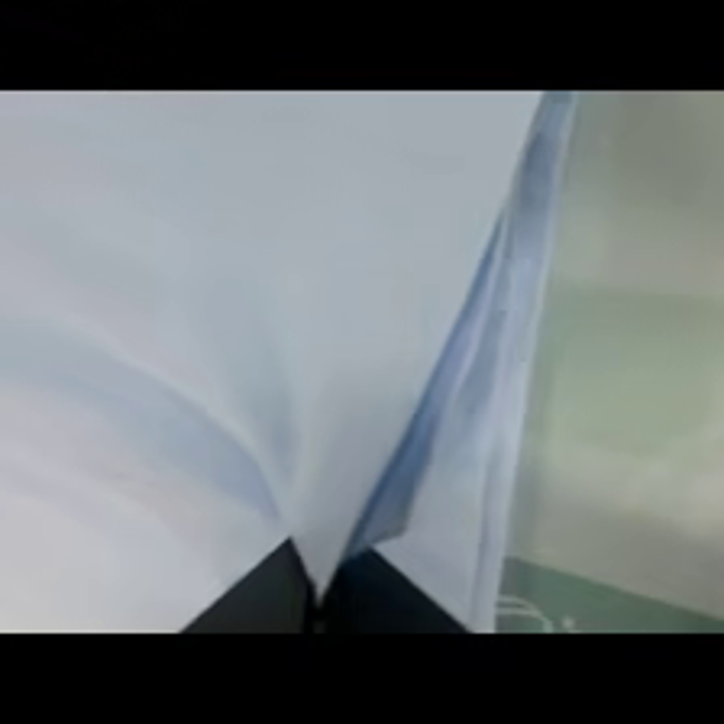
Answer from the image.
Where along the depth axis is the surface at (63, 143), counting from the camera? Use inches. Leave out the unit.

9.3

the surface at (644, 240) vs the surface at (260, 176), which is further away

surface at (260, 176)

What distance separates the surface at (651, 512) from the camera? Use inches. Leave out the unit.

7.6

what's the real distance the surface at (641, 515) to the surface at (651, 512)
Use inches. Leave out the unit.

0.1

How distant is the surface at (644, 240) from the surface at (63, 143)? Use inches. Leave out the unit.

6.9

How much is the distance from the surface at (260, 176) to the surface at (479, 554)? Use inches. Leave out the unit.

5.1

